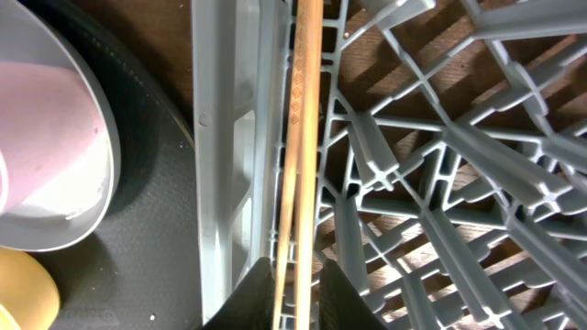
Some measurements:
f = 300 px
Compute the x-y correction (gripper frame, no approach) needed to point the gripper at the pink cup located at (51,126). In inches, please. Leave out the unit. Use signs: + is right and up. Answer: -4.7, 1.1
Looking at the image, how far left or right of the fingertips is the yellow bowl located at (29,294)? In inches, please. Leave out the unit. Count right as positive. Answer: -8.2
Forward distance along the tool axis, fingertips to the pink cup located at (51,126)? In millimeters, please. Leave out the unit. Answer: 67
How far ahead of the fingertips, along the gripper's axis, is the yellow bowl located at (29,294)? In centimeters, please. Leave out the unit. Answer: 9.7
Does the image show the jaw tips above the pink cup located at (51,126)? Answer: no
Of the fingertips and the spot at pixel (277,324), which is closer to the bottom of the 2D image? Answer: the spot at pixel (277,324)
